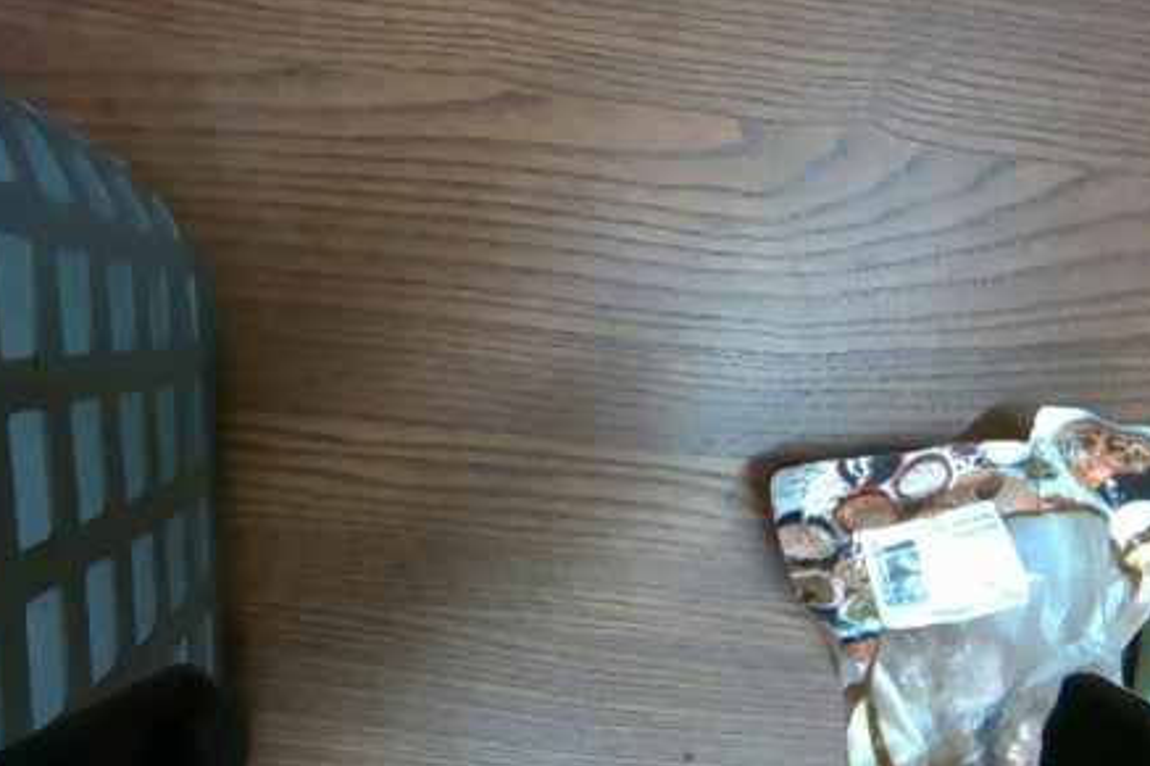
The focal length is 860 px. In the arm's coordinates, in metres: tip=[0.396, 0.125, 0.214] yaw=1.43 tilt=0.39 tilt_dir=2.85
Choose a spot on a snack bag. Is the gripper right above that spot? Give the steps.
Snack bag: pixel (980, 551)
Where the gripper would land: (600, 456)
Offset right in the picture ≈ 0.128 m
Offset up in the picture ≈ -0.026 m
Picture right, in the arm's axes = (cos(yaw), sin(yaw)) = (cos(1.43), sin(1.43)) = (0.140, 0.990)
Picture up, in the arm's axes = (-sin(yaw), cos(yaw)) = (-0.990, 0.140)
Move = offset right * picture right + offset up * picture up = 0.128 * (0.140, 0.990) + (-0.026) * (-0.990, 0.140) = (0.044, 0.123) m
Goal = tip + move = (0.396, 0.125) + (0.044, 0.123) = (0.440, 0.248) m
Distance to move = sqrt(0.044^2 + 0.123^2) = 0.131 m
Lined up (within 0.02 m)? 0.131 >= 0.02, so no
